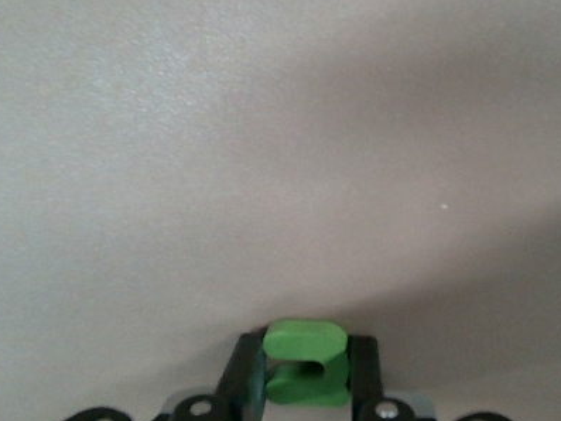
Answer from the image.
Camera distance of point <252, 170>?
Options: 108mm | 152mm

152mm

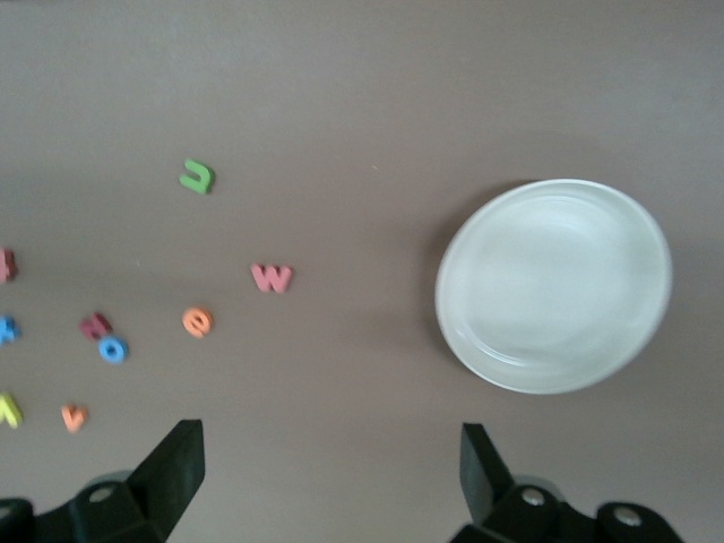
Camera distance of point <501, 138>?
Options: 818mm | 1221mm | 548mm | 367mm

367mm

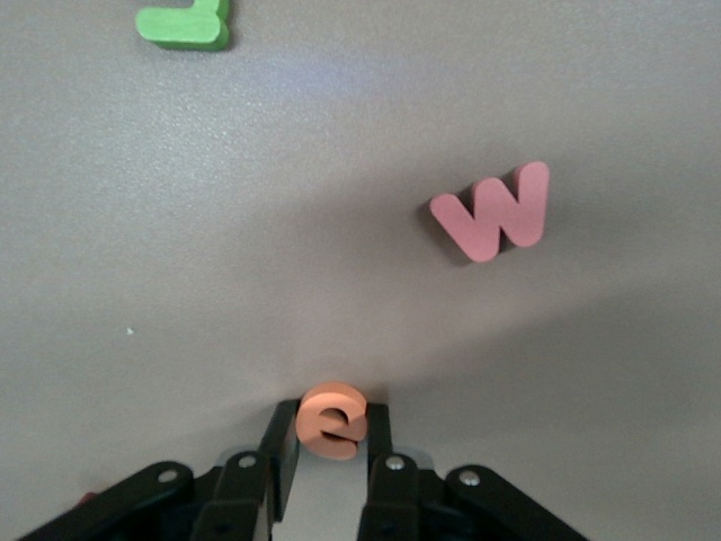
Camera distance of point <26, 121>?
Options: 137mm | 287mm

137mm

